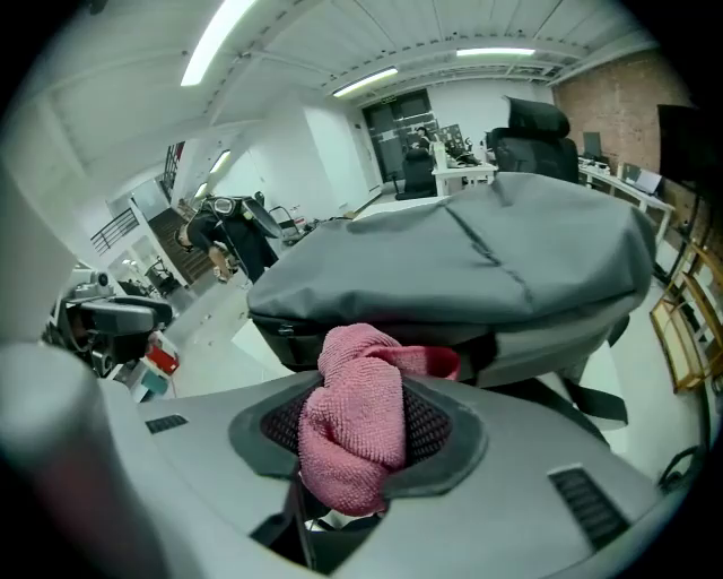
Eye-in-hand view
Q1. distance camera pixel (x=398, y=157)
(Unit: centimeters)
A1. 412.0 cm.

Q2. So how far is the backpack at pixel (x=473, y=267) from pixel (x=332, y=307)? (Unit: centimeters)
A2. 10.2 cm.

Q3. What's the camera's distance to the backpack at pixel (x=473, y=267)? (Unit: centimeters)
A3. 10.5 cm.

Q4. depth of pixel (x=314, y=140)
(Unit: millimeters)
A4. 2488 mm.

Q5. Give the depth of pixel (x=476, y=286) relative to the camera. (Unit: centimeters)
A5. 8.8 cm.

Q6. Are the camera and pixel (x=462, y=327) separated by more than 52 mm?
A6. Yes.

